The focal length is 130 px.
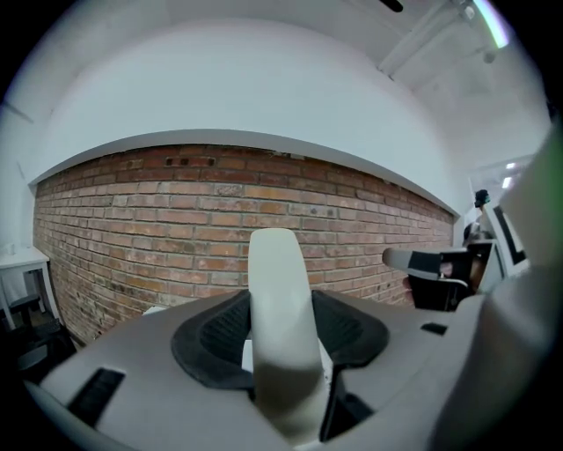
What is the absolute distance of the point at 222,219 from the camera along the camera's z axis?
490mm

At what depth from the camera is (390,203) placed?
0.703 meters

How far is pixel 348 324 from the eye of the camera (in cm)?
5.4

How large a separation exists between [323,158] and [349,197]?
0.245 m

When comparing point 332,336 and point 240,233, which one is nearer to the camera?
point 332,336

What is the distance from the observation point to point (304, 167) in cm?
57.2

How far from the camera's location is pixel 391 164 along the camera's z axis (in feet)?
1.743

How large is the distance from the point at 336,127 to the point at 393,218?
2.165 ft

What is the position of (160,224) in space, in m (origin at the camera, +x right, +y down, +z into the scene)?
(-0.490, -0.006, 0.431)

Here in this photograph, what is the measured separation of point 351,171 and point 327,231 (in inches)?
14.13

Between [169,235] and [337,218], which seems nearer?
[169,235]

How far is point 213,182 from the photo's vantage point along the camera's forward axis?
485 mm

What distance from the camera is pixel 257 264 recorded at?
0.338ft

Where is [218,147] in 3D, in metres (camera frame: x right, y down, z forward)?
(-0.268, -0.335, 0.490)

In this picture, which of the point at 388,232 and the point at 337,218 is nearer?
the point at 337,218

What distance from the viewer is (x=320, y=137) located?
1.435ft

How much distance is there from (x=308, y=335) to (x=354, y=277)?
26.71 inches

